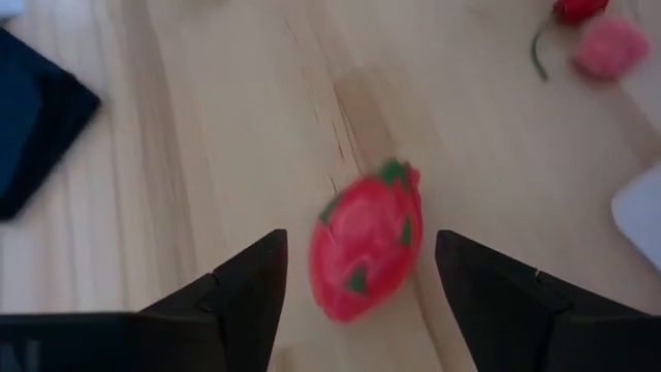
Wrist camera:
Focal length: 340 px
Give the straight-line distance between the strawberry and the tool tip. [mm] 25
